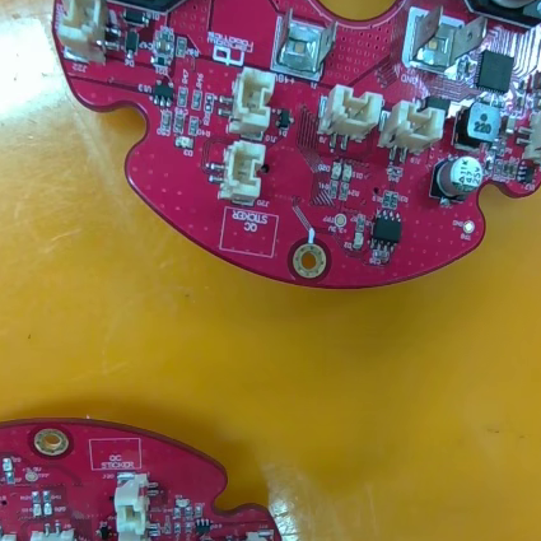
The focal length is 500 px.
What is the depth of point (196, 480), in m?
0.098
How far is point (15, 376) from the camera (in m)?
0.101
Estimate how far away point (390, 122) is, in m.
0.083
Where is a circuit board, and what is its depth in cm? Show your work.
Position in the image: (313, 206)
Edge pixels: (318, 1), (318, 285)
Apparent size = 285 − 1 = 284 px
Actual size ≈ 4.7 cm
Depth = focal length × actual size / apparent size = 500 × 4.7 / 284 = 8.3 cm
